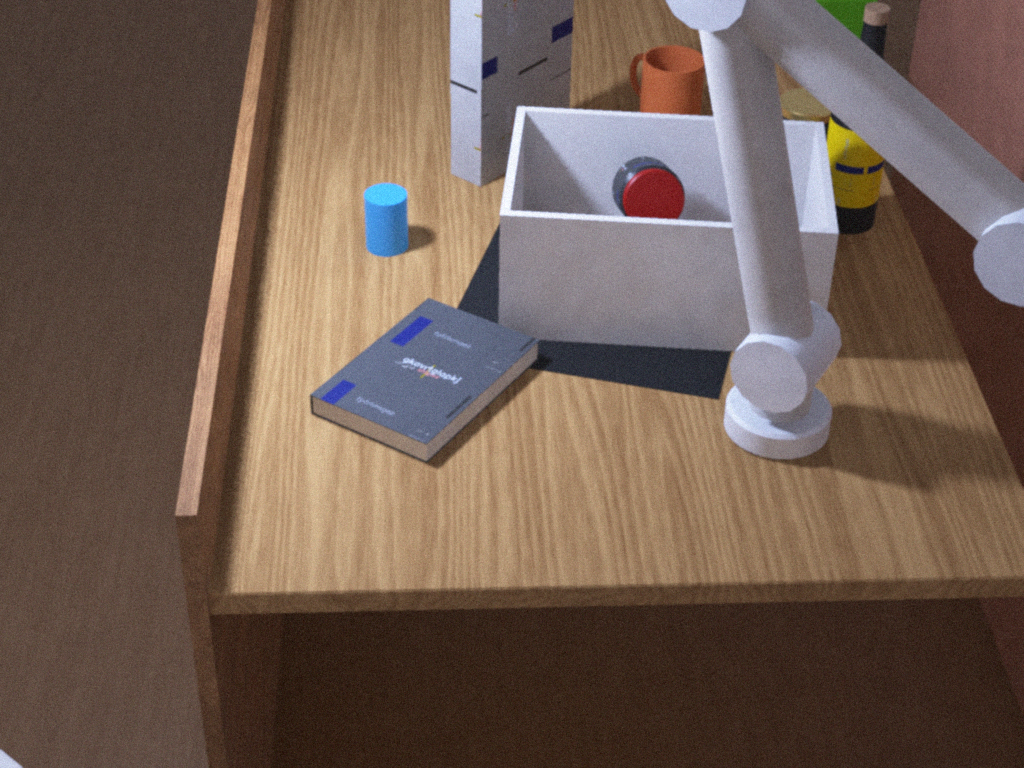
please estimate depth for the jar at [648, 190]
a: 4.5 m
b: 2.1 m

b

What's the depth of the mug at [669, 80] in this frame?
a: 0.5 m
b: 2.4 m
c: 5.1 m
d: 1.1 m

b

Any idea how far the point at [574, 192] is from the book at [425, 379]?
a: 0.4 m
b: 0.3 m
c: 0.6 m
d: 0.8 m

a

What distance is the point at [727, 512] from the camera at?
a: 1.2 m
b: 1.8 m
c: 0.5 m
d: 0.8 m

b

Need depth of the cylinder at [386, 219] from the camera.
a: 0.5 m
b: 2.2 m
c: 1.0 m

b

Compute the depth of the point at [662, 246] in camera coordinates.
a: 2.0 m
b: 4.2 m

a

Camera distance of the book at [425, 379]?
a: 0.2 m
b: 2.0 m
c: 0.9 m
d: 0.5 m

b

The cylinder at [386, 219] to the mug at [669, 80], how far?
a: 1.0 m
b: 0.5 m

b

